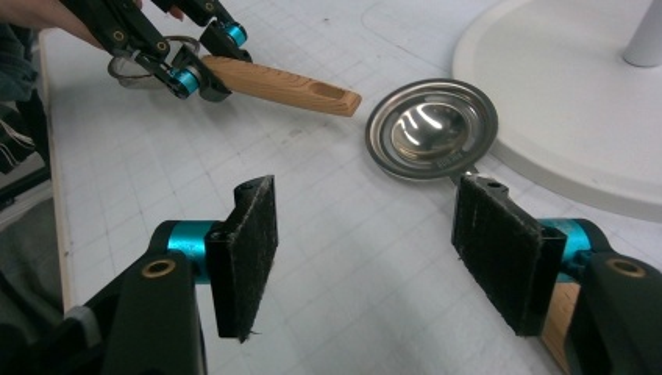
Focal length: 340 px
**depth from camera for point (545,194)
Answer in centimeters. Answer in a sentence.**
The camera is 17.0 cm from point (545,194).

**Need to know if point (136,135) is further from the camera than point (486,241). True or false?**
True

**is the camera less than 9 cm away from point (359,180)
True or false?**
False

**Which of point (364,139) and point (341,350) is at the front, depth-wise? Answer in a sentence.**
Point (341,350) is in front.

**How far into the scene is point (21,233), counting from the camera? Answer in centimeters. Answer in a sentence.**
Point (21,233) sits about 33.5 cm away.

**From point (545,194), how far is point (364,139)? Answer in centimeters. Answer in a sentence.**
I get 10.4 cm.

